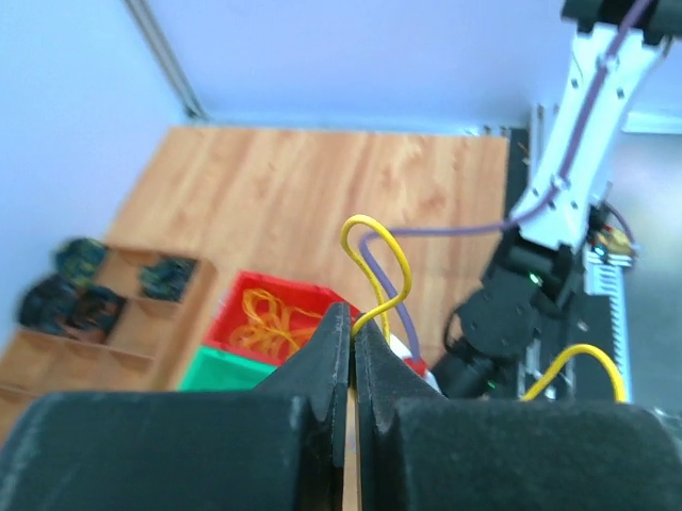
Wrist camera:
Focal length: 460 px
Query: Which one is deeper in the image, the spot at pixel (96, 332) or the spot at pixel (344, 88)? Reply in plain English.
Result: The spot at pixel (344, 88) lies farther out.
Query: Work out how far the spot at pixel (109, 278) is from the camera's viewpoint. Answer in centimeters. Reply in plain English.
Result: 76.4 centimetres from the camera.
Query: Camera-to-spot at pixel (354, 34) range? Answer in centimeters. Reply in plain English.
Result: Close to 82.3 centimetres.
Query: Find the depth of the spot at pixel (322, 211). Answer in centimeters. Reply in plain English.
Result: Around 80.5 centimetres.
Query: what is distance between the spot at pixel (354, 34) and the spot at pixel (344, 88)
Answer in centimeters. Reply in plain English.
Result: My estimate is 12.0 centimetres.
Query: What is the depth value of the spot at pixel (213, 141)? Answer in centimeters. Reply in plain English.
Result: I'd say 96.4 centimetres.
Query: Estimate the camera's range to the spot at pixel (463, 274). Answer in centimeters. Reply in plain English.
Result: The camera is 68.6 centimetres from the spot at pixel (463, 274).
